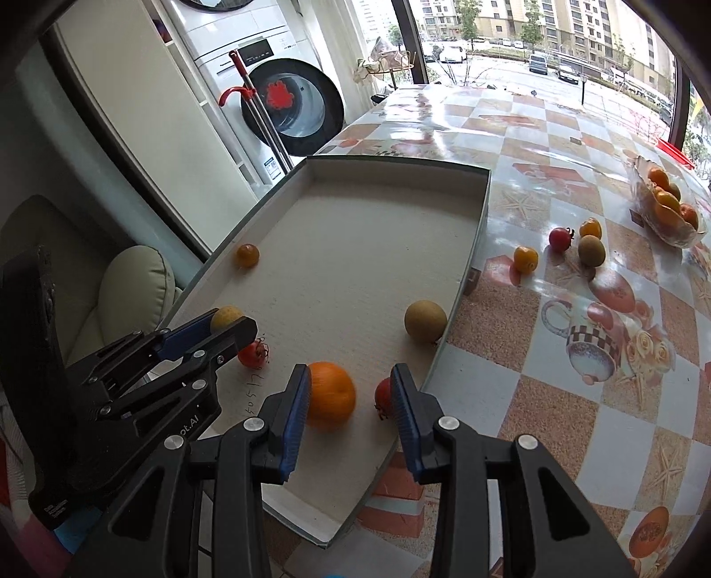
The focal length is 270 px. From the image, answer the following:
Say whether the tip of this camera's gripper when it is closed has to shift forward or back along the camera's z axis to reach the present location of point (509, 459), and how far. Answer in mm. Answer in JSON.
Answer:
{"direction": "back", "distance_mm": 70}

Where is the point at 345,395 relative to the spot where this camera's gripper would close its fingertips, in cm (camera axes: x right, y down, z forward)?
(-0.3, 1.3, 1.4)

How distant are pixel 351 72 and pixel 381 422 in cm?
175.9

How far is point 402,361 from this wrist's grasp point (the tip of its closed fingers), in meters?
0.050

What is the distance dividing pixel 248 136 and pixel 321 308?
123.6cm

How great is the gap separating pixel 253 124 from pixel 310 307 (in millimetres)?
1208

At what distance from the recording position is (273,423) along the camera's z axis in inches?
3.12

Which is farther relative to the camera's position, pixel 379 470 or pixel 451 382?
pixel 451 382

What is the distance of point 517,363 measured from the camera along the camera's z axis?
5.76 inches

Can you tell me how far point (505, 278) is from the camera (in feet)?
0.586

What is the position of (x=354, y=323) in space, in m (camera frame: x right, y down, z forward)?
(0.004, 0.013, 0.191)

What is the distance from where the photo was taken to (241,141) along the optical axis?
103.8 centimetres

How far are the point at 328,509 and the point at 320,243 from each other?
0.694ft

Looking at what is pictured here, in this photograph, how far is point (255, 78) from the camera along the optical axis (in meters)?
0.767

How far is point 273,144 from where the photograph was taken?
2.298 feet

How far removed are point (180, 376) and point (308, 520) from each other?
4.25 inches

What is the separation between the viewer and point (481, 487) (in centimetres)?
4.8

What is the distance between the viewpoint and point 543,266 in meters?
0.173

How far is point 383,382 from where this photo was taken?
14.5 centimetres

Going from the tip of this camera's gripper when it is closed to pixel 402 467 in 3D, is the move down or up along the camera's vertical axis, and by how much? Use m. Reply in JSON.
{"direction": "down", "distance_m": 0.057}

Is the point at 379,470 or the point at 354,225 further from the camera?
the point at 354,225

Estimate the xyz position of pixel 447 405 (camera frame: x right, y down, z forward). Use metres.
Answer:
(0.059, 0.060, 0.148)

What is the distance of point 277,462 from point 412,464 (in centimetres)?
3.8

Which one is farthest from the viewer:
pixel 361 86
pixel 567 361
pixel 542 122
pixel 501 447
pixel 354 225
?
pixel 361 86

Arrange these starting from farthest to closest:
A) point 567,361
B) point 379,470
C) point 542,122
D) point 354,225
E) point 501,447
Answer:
point 542,122
point 354,225
point 567,361
point 379,470
point 501,447

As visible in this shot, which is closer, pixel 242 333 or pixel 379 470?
pixel 379 470

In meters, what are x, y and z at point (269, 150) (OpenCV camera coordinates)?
(-0.388, -0.756, 1.148)
